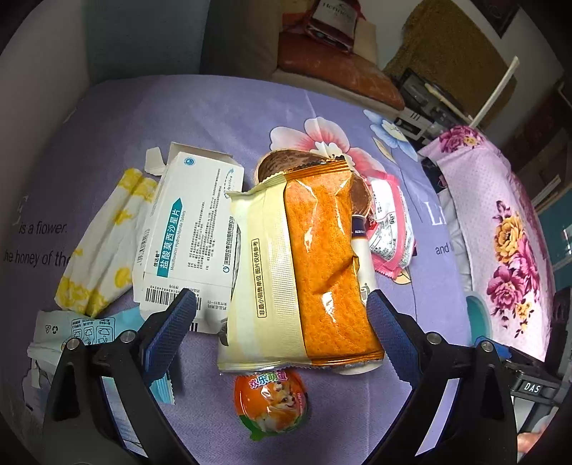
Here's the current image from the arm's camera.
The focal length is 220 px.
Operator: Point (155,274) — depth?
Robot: roughly 12.1 cm
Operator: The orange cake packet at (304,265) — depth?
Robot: roughly 11.7 cm
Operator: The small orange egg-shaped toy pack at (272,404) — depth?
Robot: roughly 10.7 cm
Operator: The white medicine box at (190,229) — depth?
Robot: roughly 14.2 cm
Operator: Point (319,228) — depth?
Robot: roughly 12.1 cm
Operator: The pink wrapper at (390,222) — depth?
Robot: roughly 19.6 cm
